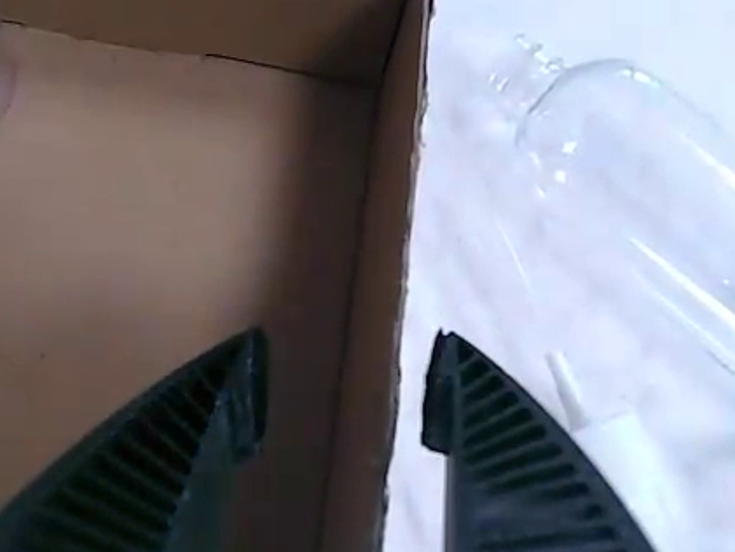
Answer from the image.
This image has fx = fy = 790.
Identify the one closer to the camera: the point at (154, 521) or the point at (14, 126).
Of the point at (154, 521) and the point at (14, 126), the one in front from the camera's view is the point at (154, 521).

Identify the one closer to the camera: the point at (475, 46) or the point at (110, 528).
Of the point at (475, 46) and the point at (110, 528), the one in front from the camera's view is the point at (110, 528).

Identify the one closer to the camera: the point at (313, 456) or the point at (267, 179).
Of the point at (313, 456) and the point at (267, 179), the one in front from the camera's view is the point at (313, 456).

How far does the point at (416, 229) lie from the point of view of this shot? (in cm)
In camera coordinates, the point at (416, 229) has a depth of 21.1 cm.

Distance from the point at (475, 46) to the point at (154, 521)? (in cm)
As the crow flies, the point at (154, 521) to the point at (475, 46) is 18.6 cm.

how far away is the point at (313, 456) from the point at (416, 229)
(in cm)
The distance separating the point at (416, 229) and the point at (313, 456) is roughly 6.7 cm.

